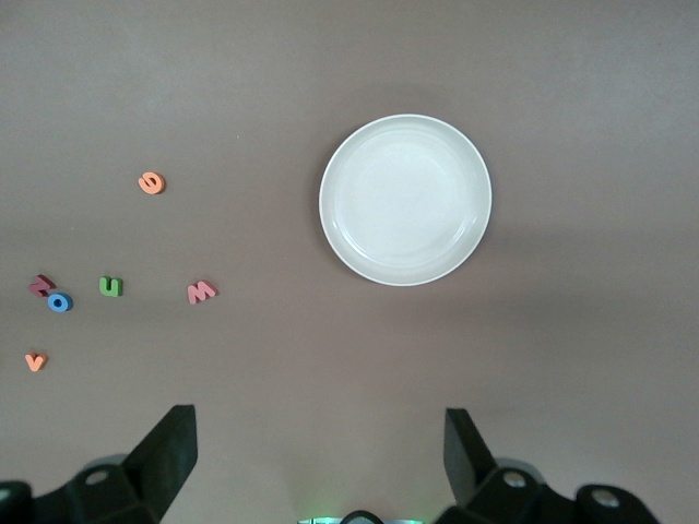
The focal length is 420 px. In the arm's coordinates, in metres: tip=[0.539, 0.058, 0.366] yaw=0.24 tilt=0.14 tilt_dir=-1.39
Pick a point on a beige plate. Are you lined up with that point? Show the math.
Beige plate: pixel (404, 200)
Going straight down, the gripper lands at: (342, 237)
Error right in the image ≈ 0.074 m
Error up in the image ≈ 0.043 m
Image right, in the arm's axes = (cos(yaw), sin(yaw)) = (cos(0.24), sin(0.24)) = (0.971, 0.238)
Image up, in the arm's axes = (-sin(yaw), cos(yaw)) = (-0.238, 0.971)
Move = error right × image right + error up × image up = 0.074 × (0.971, 0.238) + 0.043 × (-0.238, 0.971) = (0.062, 0.059) m
Goal = tip + move = (0.539, 0.058) + (0.062, 0.059) = (0.601, 0.117) m
Length of the move = √(0.062² + 0.059²) = 0.086 m
Lined up (within 0.02 m)? 0.086 ≥ 0.02, so no
